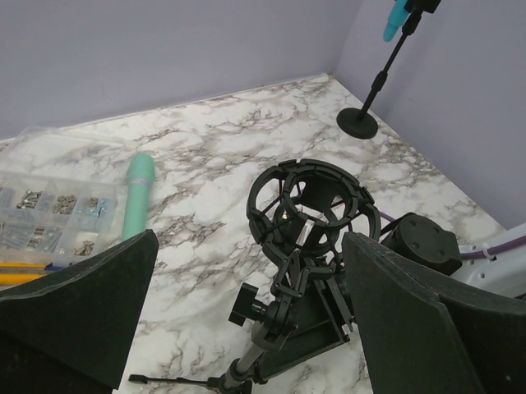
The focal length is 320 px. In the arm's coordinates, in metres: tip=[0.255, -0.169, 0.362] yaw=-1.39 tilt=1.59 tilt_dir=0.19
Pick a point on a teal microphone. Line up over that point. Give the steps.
Teal microphone: pixel (141, 171)
Going straight down, the gripper lands at: (208, 379)
Error right in the image ≈ -0.149 m
Error up in the image ≈ 0.309 m
Image right, in the arm's axes = (cos(yaw), sin(yaw)) = (cos(-1.39), sin(-1.39)) = (0.180, -0.984)
Image up, in the arm's axes = (-sin(yaw), cos(yaw)) = (0.984, 0.180)
Move = error right × image right + error up × image up = -0.149 × (0.180, -0.984) + 0.309 × (0.984, 0.180) = (0.277, 0.202) m
Goal = tip + move = (0.255, -0.169) + (0.277, 0.202) = (0.532, 0.033) m
Distance to move = √(0.277² + 0.202²) = 0.343 m
Lined up to begin with (within 0.02 m)? 0.343 ≥ 0.02, so no
